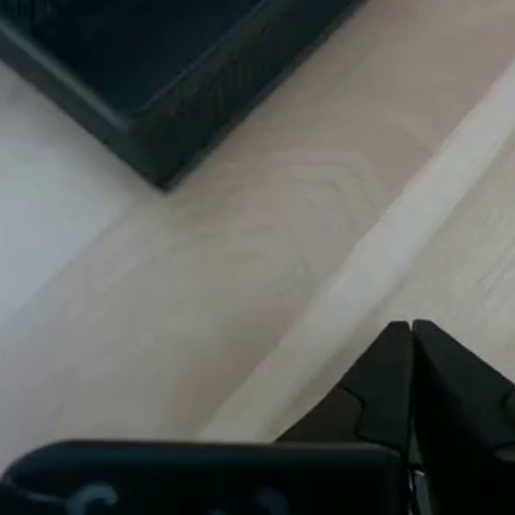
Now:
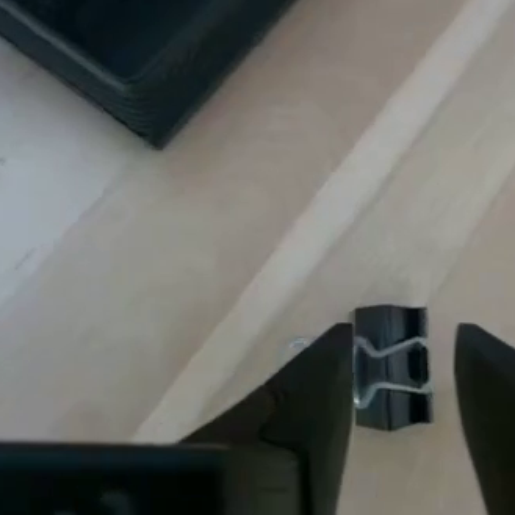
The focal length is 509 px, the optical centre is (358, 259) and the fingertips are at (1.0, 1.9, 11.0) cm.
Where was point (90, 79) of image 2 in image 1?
[84, 109]
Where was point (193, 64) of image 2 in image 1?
[211, 97]
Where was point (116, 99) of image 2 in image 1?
[114, 134]
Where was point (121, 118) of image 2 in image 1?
[121, 153]
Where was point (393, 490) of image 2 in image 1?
out of view
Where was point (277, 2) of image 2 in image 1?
[316, 29]
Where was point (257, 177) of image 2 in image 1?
[280, 229]
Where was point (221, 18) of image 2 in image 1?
[248, 44]
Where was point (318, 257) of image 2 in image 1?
[348, 327]
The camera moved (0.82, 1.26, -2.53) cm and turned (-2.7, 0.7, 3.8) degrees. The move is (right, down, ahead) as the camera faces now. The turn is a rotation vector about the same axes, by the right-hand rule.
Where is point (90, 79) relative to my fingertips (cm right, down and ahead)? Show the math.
Same point in image 1: (84, 109)
Lens distortion: small
Corrected for the turn = (84, 109) rotated by (2.7, -0.7, -3.8) degrees = (62, 101)
Parallax in x = 62 − 90 = -28 px
Pixels from centre = 62 − 358 = -296 px
Depth = (focal length × move right − pixels from centre × move ahead) / parallax = (509 × 0.82 − (-296) × (-2.53)) / (-28) = (417.38 − 748.88) / (-28) = -331.5 / (-28) = 11.8 cm
Right of the camera = (x − centre x) × depth / focal length = (90 − 358) × 11.8 / 509 = -6.2 cm
Down from the camera = (y − centre y) × depth / focal length = (79 − 259) × 11.8 / 509 = -4.2 cm
From the fingertips = (right, down, depth) − fingertips = (-6.2, -4.2, 11.8) − (1.0, 1.9, 11.0) = (-7.2, -6.1, 0.8) cm
Is that point where the fingertips would close? no
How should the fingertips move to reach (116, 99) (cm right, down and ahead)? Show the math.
Same point in image 1: (114, 134)
Lens distortion: small
Corrected for the turn = (114, 134) rotated by (2.7, -0.7, -3.8) degrees = (95, 124)
Parallax in y = 124 − 99 = 25 px
Pixels from centre = 124 − 259 = -135 px
Depth = (focal length × move down − pixels from centre × move ahead) / parallax = (509 × 1.26 − (-135) × (-2.53)) / 25 = (641.34 − 341.55) / 25 = 299.79 / 25 = 12.0 cm
Right of the camera = (x − centre x) × depth / focal length = (116 − 358) × 12.0 / 509 = -5.7 cm
Down from the camera = (y − centre y) × depth / focal length = (99 − 259) × 12.0 / 509 = -3.8 cm
From the fingertips = (right, down, depth) − fingertips = (-5.7, -3.8, 12.0) − (1.0, 1.9, 11.0) = (-6.7, -5.7, 1.0) cm
Is that point where the fingertips would close? no
